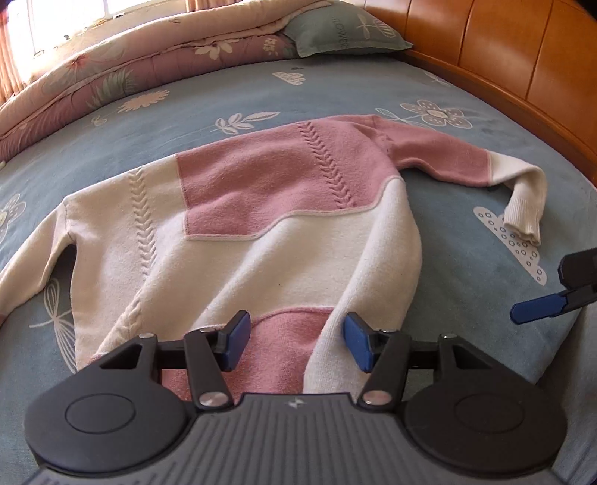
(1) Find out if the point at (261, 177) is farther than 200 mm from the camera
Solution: yes
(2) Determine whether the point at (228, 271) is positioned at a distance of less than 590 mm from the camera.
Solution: yes
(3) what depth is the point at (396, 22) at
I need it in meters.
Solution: 0.733
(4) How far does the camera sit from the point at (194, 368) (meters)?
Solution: 0.075
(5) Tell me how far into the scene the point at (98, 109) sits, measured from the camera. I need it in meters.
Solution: 0.611
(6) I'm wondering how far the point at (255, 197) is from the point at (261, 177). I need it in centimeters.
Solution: 3.0
